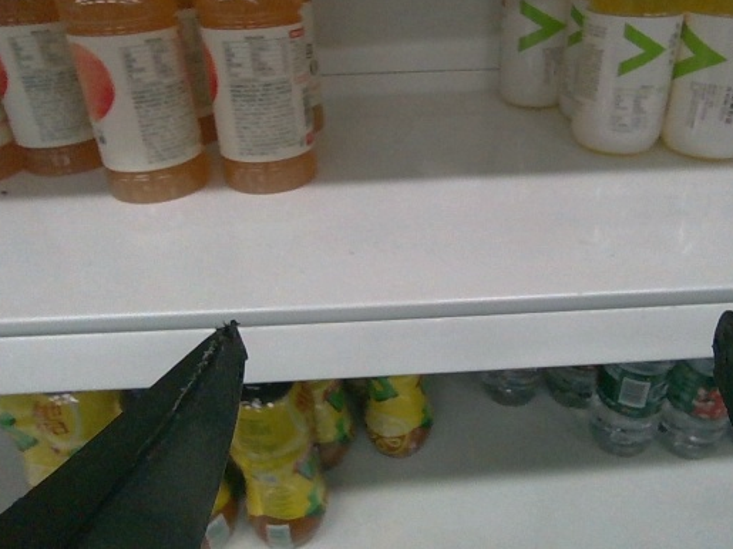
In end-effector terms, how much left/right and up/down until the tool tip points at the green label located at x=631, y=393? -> Shift it 6.8 inches right and 12.2 inches down.
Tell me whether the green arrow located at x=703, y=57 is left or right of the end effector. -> It's right for the green arrow located at x=703, y=57.
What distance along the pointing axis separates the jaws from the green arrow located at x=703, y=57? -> Around 12.0 inches forward.
